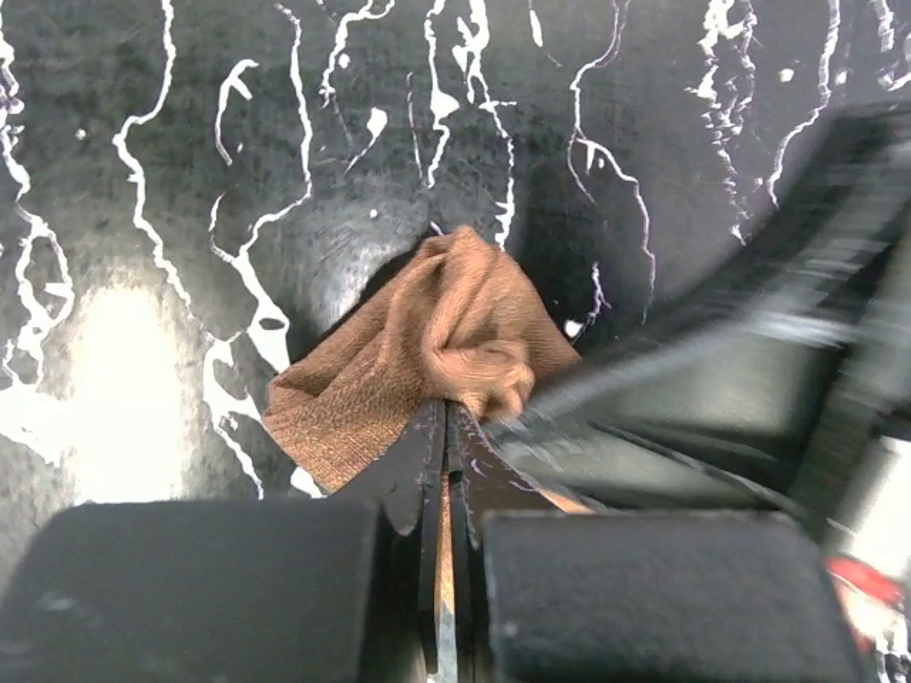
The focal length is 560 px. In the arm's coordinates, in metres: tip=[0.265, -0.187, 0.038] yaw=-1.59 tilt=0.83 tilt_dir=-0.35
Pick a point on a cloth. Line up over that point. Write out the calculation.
Cloth: at (460, 327)
Going straight down, the gripper lands at: (420, 398)
Error right in the image ≈ 0.004 m
Error up in the image ≈ 0.024 m
Image right, in the arm's axes = (cos(yaw), sin(yaw)) = (cos(-1.59), sin(-1.59)) = (-0.019, -1.000)
Image up, in the arm's axes = (-sin(yaw), cos(yaw)) = (1.000, -0.019)
Move = error right × image right + error up × image up = 0.004 × (-0.019, -1.000) + 0.024 × (1.000, -0.019) = (0.024, -0.004) m
Target = tip + move = (0.265, -0.187) + (0.024, -0.004) = (0.289, -0.191) m
Length of the move = √(0.024² + (-0.004)²) = 0.024 m
Already lined up (within 0.02 m)? 0.024 ≥ 0.02, so no
